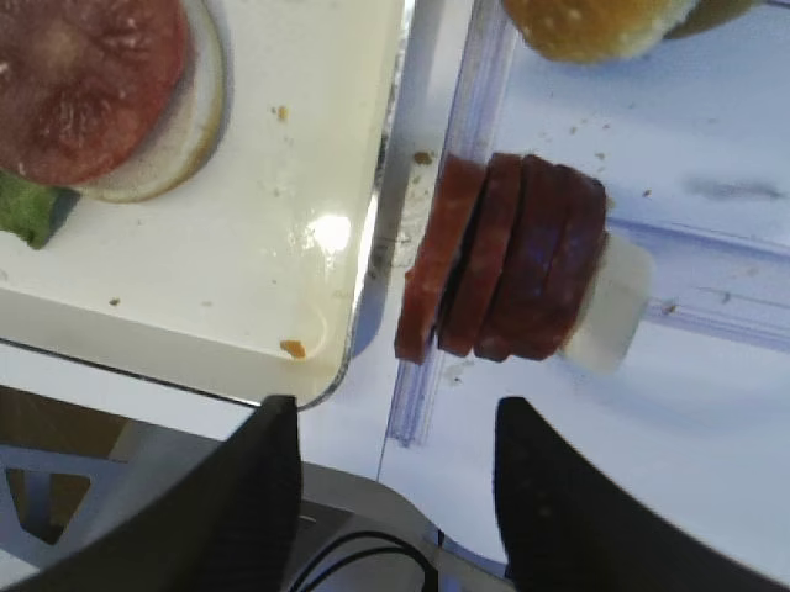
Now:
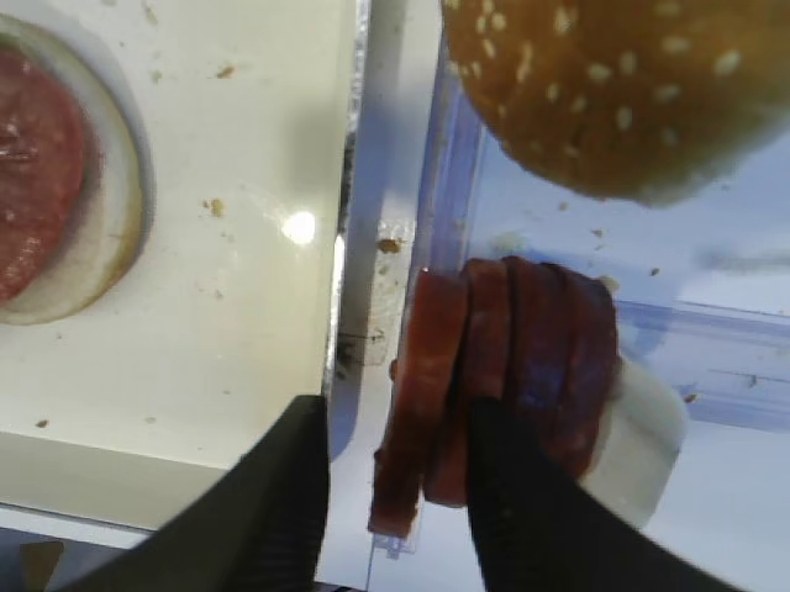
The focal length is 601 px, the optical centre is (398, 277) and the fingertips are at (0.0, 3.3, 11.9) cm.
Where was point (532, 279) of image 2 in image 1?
[542, 165]
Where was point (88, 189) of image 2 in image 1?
[182, 84]
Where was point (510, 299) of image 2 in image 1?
[521, 174]
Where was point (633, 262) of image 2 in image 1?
[630, 183]
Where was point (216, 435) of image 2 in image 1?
[262, 322]
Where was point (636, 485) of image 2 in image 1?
[611, 332]
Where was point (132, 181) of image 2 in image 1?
[218, 82]
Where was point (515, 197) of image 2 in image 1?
[533, 120]
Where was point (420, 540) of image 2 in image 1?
[429, 433]
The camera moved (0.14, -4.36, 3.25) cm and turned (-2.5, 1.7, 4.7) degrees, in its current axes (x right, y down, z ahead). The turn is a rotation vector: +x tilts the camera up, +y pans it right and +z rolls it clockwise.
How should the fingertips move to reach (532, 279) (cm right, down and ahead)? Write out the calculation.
In image 1: (542, 165)
Lens distortion: small
With the camera's turn undone = (542, 165) rotated by (2.5, -1.7, -4.7) degrees = (514, 128)
Parallax in y = 128 - 279 = -151 px
Pixels from centre = 128 - 277 = -149 px
Depth = (focal length × move down - pixels from centre × move ahead) / parallax = (601 × (-4.36) - (-149) × 3.25) / (-151) = (-2620.36 - (-484.25)) / (-151) = -2136.11 / (-151) = 14.1 cm
Right of the camera = (x - centre x) × depth / focal length = (532 - 398) × 14.1 / 601 = 3.1 cm
Down from the camera = (y - centre y) × depth / focal length = (279 - 277) × 14.1 / 601 = 0.0 cm
Offset = (right, down, depth) - fingertips = (3.1, 0.0, 14.1) - (0.0, 3.3, 11.9) = (3.1, -3.3, 2.2) cm
Between the fingers? no
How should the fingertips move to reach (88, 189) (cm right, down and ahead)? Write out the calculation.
In image 1: (182, 84)
Lens distortion: small
With the camera's turn undone = (182, 84) rotated by (2.5, -1.7, -4.7) degrees = (142, 72)
Parallax in y = 72 - 189 = -117 px
Pixels from centre = 72 - 277 = -205 px
Depth = (focal length × move down - pixels from centre × move ahead) / parallax = (601 × (-4.36) - (-205) × 3.25) / (-117) = (-2620.36 - (-666.25)) / (-117) = -1954.11 / (-117) = 16.7 cm
Right of the camera = (x - centre x) × depth / focal length = (88 - 398) × 16.7 / 601 = -8.6 cm
Down from the camera = (y - centre y) × depth / focal length = (189 - 277) × 16.7 / 601 = -2.4 cm
Offset = (right, down, depth) - fingertips = (-8.6, -2.4, 16.7) - (0.0, 3.3, 11.9) = (-8.6, -5.7, 4.8) cm
Between the fingers? no
